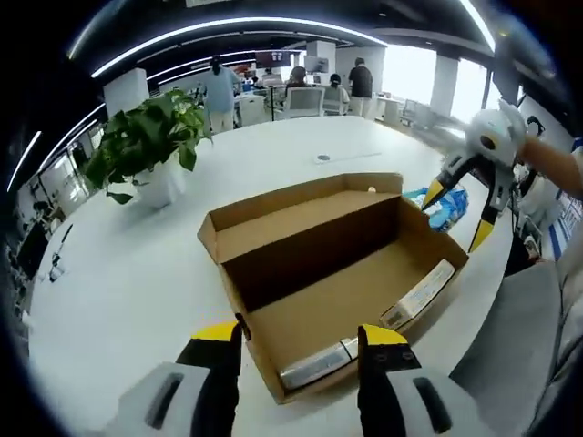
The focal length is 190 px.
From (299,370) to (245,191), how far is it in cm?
39.2

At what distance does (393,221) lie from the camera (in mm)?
310

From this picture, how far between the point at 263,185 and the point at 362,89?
329.7 cm

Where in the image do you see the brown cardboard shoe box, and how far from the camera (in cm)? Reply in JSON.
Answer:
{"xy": [337, 282], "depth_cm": 27.4}

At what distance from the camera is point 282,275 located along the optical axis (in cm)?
25.2

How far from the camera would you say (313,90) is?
1.688 metres

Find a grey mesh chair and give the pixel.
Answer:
(519, 346)

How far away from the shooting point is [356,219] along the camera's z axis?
10.29 inches

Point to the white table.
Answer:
(118, 273)

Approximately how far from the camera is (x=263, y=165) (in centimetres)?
53.2

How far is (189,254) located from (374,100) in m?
4.566

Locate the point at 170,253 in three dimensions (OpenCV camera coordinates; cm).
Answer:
(-25.3, 3.0, 31.3)

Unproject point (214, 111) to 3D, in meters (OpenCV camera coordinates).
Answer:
(-1.147, -1.686, 1.959)

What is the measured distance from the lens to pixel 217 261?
19.4 cm

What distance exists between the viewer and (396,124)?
11.755ft

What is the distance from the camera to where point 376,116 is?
3744 mm

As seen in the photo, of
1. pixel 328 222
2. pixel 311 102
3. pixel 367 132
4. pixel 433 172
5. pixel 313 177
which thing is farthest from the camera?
pixel 311 102

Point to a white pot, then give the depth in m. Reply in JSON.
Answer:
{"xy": [159, 187], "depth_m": 0.371}

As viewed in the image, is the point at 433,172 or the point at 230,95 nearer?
the point at 433,172

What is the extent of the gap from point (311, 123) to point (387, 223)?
2.664ft

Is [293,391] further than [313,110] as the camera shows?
No
